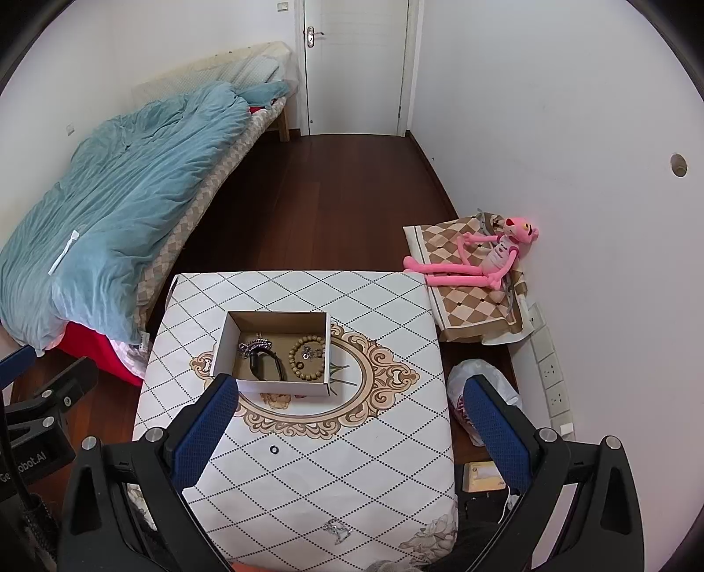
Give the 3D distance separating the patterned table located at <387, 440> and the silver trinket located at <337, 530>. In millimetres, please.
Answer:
172 mm
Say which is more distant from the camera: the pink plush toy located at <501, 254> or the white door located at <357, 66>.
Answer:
the white door
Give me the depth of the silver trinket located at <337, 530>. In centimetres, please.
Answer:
30 cm
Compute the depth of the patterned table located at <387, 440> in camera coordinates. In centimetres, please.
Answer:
39 cm
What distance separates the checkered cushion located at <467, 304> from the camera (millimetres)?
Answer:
816 mm
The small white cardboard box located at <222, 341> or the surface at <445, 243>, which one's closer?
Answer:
the small white cardboard box located at <222, 341>
